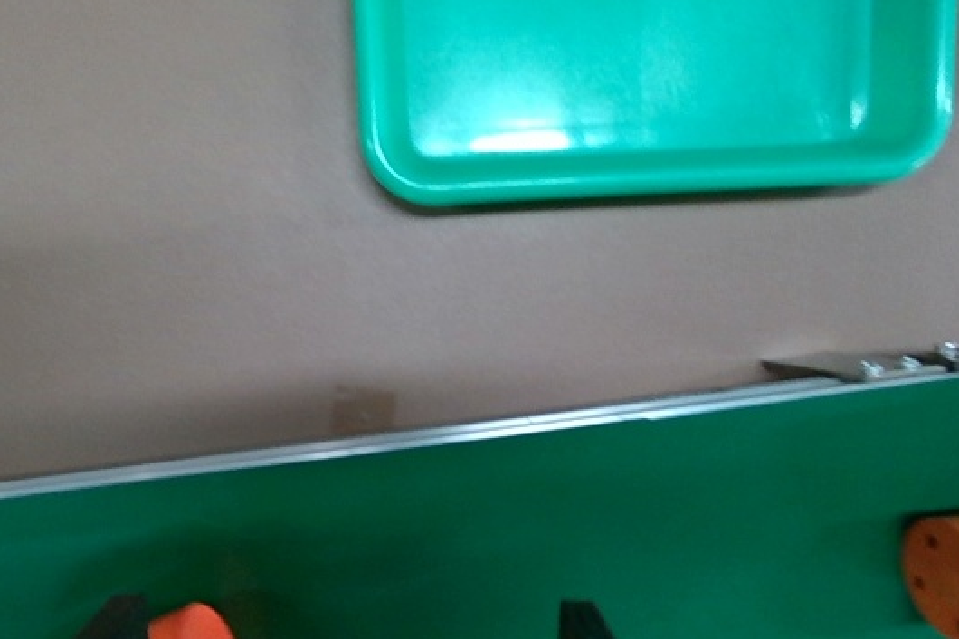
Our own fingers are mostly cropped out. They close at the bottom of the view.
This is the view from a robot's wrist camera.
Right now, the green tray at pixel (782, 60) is 31 centimeters from the gripper tips.
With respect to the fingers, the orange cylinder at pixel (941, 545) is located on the right.
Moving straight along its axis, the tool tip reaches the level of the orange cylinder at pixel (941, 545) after 9 centimeters.
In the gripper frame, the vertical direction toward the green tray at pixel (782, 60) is up.
